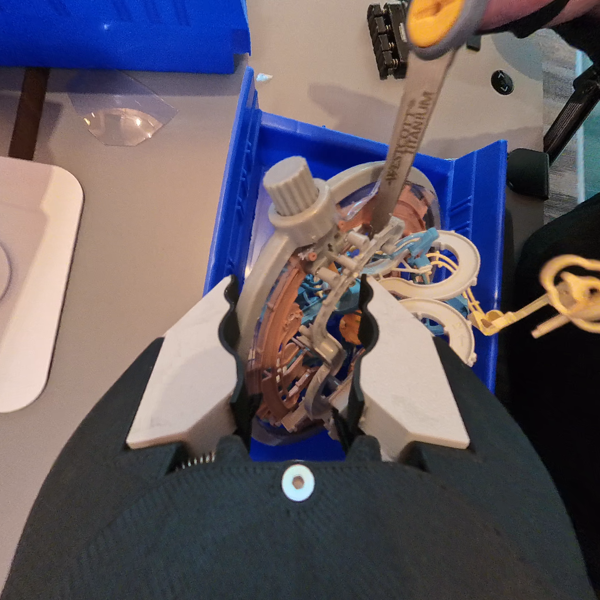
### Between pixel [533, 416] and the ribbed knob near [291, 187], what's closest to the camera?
ribbed knob near [291, 187]

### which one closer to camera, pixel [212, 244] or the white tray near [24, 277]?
pixel [212, 244]

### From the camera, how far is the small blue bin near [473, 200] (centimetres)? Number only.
23.0

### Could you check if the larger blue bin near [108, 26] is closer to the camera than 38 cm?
yes

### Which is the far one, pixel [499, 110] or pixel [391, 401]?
pixel [499, 110]

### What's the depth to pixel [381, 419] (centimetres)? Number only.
6.5

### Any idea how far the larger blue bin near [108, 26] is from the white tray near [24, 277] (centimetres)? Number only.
23.3

